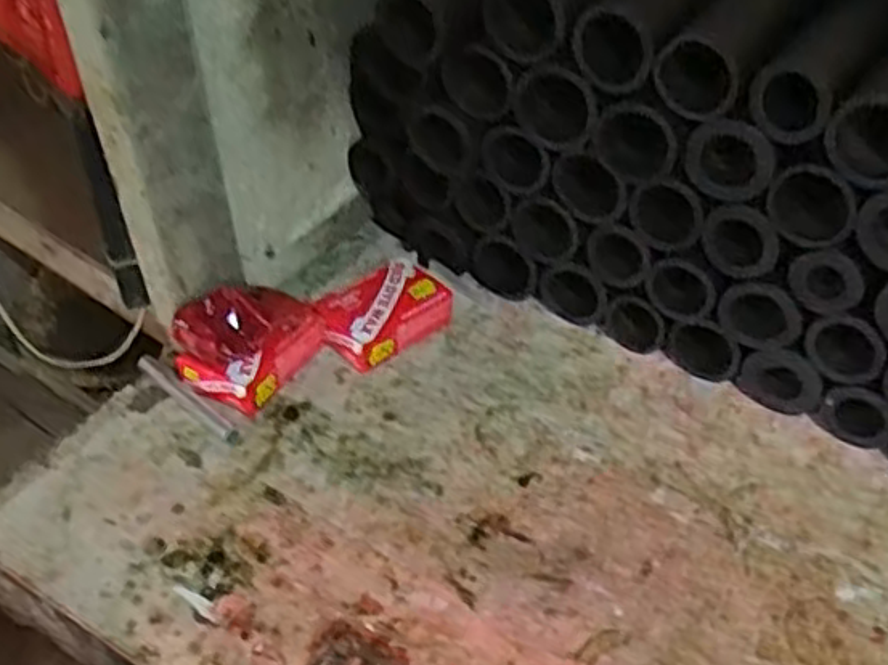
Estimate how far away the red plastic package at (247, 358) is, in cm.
68.7
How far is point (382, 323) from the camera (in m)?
0.717
